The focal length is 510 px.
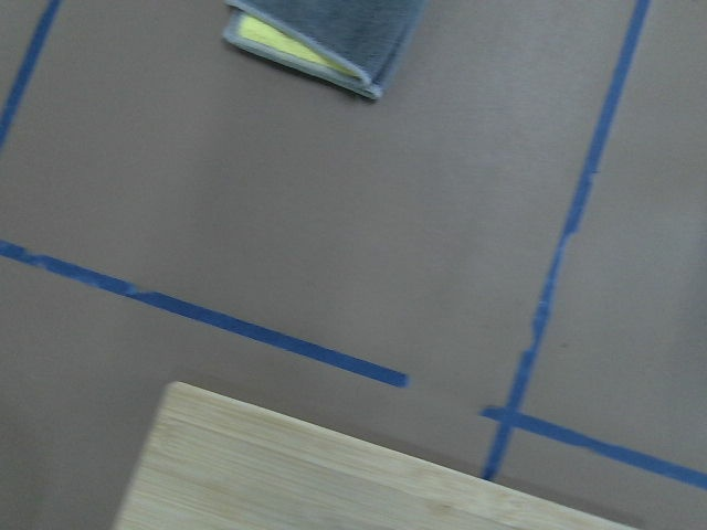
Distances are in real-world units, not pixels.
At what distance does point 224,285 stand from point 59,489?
172 mm

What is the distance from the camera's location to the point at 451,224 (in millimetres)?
355

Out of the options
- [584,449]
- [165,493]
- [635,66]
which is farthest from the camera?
[635,66]

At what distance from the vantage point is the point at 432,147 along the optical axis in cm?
36.0

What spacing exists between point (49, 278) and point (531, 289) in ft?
1.084

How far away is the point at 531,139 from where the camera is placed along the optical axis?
14.21 inches

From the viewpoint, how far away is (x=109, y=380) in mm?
343

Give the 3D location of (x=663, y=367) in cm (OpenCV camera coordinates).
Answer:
(21.1, 7.1, 34.9)

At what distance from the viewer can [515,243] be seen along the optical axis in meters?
0.354

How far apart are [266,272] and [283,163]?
7.7 centimetres

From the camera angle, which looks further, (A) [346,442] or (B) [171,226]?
(B) [171,226]

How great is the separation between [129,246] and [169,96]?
0.358 feet

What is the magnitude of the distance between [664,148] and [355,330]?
25.5 cm

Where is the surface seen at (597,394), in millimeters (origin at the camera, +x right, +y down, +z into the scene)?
(164, 89, 346)

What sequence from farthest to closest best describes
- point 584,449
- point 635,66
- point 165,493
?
point 635,66, point 584,449, point 165,493

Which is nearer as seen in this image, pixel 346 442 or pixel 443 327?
pixel 346 442

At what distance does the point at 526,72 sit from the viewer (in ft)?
1.200

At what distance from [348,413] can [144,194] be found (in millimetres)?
205

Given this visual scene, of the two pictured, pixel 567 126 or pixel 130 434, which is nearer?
pixel 130 434

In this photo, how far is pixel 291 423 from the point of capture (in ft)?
1.074

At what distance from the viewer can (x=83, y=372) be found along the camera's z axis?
34.3 cm

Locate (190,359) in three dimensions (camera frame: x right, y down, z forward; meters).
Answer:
(-0.111, 0.065, 0.344)

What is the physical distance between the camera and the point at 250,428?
1.070ft
